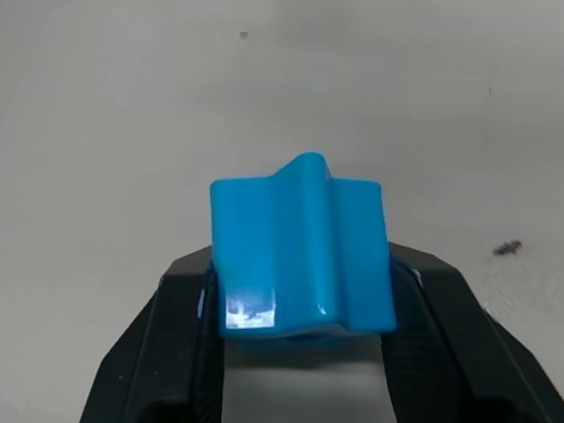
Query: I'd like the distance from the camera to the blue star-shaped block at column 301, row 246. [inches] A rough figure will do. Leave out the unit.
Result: 3
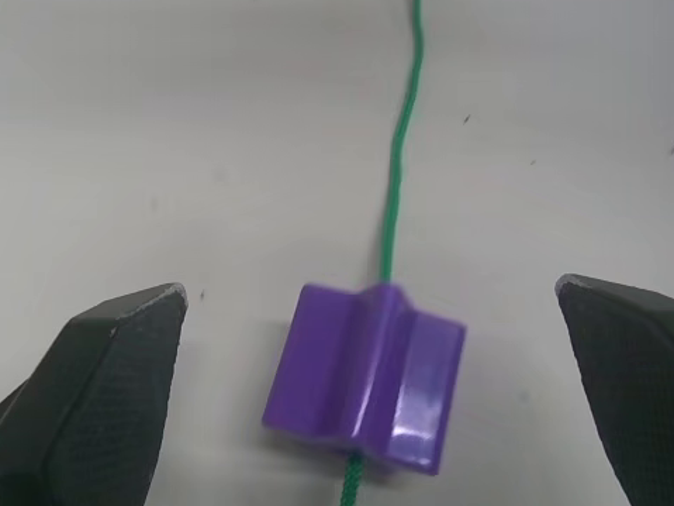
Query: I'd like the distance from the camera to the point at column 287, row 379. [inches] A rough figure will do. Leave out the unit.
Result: 4
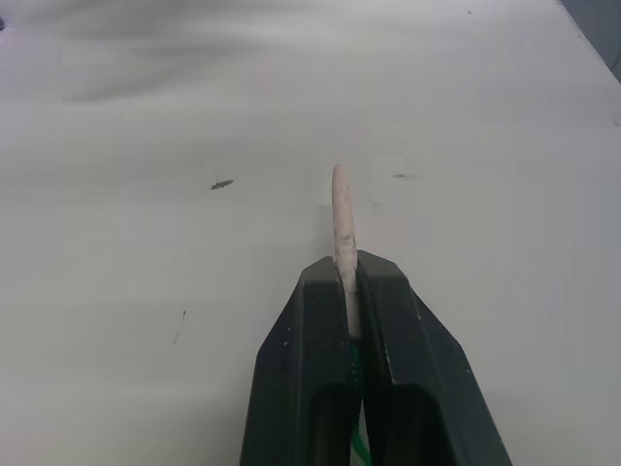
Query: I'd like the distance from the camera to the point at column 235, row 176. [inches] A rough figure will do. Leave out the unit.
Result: 5
